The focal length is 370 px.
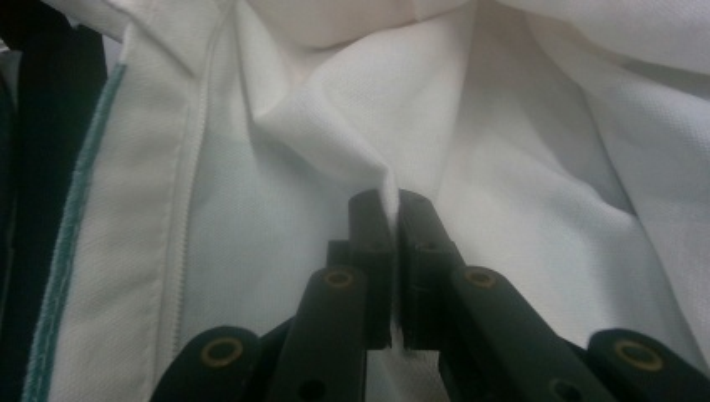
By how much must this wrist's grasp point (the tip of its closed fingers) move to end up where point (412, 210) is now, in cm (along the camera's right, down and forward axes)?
(0.6, -0.4, -1.9)

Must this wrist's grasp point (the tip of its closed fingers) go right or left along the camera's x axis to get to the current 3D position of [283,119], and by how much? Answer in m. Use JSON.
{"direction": "left", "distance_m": 0.032}

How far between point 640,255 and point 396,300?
3.44 inches

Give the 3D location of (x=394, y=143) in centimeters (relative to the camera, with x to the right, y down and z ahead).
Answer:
(1.3, -1.9, 12.0)

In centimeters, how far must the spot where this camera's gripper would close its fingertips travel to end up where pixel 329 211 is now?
2.3

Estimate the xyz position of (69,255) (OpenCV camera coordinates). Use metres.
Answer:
(-0.066, 0.013, 0.083)

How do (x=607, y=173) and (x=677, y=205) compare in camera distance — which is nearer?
(x=677, y=205)

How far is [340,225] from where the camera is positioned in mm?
124

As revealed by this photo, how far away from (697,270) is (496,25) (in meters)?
0.125

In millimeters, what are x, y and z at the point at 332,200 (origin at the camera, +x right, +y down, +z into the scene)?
(-8, 0, 129)

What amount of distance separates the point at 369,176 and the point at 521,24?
0.124 meters

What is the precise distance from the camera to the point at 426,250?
7.6 centimetres

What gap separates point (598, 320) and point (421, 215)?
67mm

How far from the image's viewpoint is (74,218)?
3.38 inches

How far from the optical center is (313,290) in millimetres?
67

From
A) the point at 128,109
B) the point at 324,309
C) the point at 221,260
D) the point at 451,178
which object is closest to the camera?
the point at 324,309

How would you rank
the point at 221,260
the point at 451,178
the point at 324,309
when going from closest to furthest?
the point at 324,309 → the point at 221,260 → the point at 451,178

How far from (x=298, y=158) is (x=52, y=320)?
85 mm

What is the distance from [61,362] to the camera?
78 millimetres

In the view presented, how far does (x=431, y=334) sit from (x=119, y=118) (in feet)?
0.305

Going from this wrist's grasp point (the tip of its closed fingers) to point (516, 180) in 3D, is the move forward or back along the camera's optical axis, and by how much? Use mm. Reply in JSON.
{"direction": "forward", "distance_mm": 24}

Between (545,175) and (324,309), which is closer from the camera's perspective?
(324,309)

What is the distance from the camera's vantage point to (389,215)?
0.093 meters

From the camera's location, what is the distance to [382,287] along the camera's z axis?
77mm

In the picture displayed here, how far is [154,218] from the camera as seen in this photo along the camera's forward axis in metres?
0.106

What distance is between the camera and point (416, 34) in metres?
0.140

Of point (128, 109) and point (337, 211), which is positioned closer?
point (128, 109)
